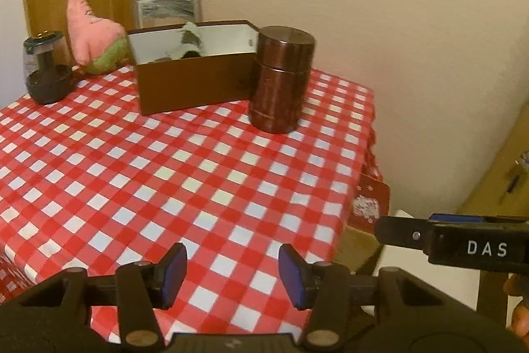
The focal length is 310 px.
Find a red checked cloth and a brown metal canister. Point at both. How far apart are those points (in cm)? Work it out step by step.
Red checked cloth: pixel (92, 184), depth ≈ 46.9 cm
Brown metal canister: pixel (281, 68), depth ≈ 51.6 cm
Difference across the image ≈ 37.3 cm
Depth difference = 51.6 − 46.9 = 4.7 cm
Total distance = √(difference across the image² + depth difference²) = √(37.3² + 4.7²) = 37.6 cm
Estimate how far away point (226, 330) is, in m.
0.319
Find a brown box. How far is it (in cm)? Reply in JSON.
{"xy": [215, 77], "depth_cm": 62.5}
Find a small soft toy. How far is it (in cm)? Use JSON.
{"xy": [99, 42], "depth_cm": 68.1}
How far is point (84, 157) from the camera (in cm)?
51.7
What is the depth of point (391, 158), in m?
0.918
